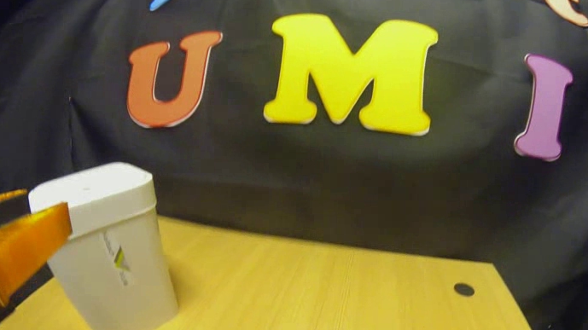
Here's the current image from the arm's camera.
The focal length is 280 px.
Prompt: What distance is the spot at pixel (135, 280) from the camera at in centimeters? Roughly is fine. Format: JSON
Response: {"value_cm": 33}

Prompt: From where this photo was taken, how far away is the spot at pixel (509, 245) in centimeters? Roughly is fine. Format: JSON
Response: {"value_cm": 53}

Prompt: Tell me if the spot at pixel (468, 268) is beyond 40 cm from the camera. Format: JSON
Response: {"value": true}

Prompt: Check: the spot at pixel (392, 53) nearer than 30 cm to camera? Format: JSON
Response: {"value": false}

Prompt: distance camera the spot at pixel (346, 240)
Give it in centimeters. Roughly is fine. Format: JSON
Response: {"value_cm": 67}

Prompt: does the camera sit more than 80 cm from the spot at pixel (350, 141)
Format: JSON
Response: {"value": false}

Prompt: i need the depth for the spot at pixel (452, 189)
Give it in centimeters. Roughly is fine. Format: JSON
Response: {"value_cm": 55}

